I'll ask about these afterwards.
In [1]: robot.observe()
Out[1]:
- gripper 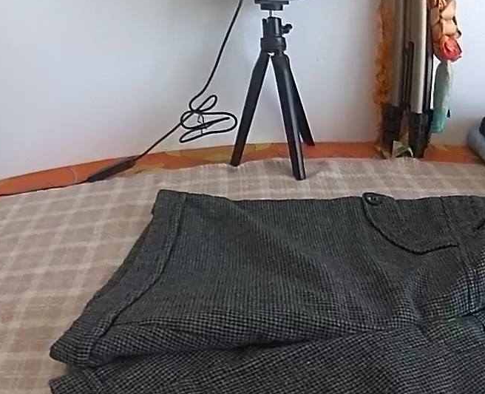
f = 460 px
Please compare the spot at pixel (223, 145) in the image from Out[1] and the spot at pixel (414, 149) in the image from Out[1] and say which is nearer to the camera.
the spot at pixel (414, 149) in the image from Out[1]
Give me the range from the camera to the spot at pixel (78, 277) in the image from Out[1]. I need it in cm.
42.3 centimetres
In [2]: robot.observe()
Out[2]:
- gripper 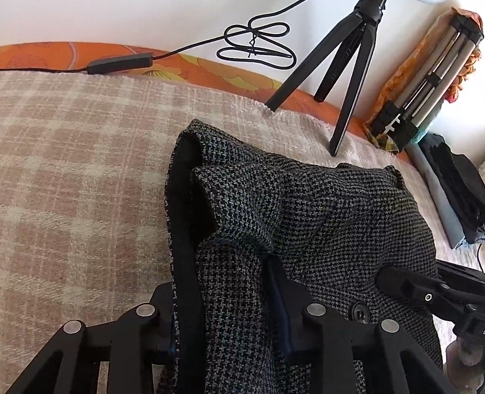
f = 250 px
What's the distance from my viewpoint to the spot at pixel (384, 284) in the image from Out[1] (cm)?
34.5 centimetres
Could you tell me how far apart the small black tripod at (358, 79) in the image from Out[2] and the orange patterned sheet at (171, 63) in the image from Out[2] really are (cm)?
21.6 centimetres
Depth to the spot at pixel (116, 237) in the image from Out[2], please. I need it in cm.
13.0 centimetres
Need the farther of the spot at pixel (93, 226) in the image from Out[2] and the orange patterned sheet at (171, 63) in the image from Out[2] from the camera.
the orange patterned sheet at (171, 63) in the image from Out[2]
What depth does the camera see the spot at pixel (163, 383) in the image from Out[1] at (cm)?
28.7 centimetres
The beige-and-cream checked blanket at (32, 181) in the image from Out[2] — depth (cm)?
12.3 centimetres
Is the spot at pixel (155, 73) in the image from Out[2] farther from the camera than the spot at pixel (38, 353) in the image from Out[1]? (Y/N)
N
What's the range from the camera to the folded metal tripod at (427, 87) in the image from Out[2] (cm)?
29.3 centimetres
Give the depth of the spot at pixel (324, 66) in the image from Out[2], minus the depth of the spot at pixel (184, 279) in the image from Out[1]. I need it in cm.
-7.1 centimetres
